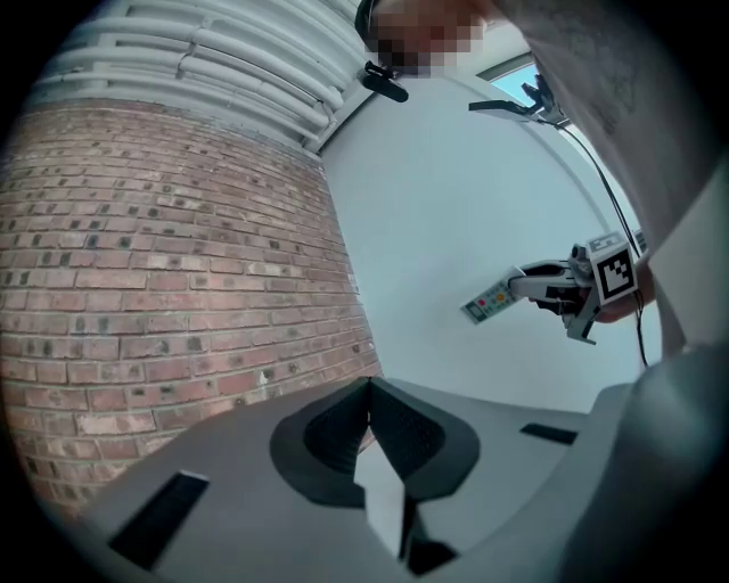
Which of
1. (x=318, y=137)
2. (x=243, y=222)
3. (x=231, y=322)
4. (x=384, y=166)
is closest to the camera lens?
(x=231, y=322)

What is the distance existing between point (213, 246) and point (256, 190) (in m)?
0.381

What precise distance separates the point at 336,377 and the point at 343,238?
755mm

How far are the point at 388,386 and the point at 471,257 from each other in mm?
642

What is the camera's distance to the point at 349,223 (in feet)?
3.222

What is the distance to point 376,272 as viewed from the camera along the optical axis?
33.61 inches

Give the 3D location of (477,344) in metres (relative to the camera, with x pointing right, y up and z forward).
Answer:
(0.416, -0.188, 0.551)

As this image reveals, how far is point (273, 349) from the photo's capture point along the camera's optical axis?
497 mm

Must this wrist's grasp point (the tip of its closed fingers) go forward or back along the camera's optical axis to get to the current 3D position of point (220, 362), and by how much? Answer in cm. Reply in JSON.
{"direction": "forward", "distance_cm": 25.9}

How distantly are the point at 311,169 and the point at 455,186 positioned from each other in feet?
3.265

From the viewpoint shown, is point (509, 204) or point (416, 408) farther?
point (509, 204)

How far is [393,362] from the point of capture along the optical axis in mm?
778

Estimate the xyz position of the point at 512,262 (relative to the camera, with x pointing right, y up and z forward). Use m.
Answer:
(0.507, 0.106, 0.480)

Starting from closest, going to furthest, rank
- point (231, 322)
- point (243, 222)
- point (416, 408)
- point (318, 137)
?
point (416, 408) < point (231, 322) < point (243, 222) < point (318, 137)

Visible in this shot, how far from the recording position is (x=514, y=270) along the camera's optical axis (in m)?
0.223

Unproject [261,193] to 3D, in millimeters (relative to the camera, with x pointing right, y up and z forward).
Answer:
(-482, 472, 671)

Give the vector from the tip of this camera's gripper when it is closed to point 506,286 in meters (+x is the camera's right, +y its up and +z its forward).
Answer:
(0.227, 0.065, 0.128)

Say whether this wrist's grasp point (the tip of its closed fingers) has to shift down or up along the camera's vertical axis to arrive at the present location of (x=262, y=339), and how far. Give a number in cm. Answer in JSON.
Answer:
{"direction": "down", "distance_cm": 9.2}

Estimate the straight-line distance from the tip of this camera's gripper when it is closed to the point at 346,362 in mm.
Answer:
623

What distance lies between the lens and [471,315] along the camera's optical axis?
0.980 feet

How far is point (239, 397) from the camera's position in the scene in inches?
14.47

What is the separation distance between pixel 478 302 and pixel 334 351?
0.547 metres

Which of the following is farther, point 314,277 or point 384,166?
point 384,166

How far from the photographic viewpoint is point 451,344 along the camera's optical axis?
0.614 meters

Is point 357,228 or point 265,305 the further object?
point 357,228

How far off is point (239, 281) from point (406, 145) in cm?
101.2

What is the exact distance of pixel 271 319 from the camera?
0.528 m
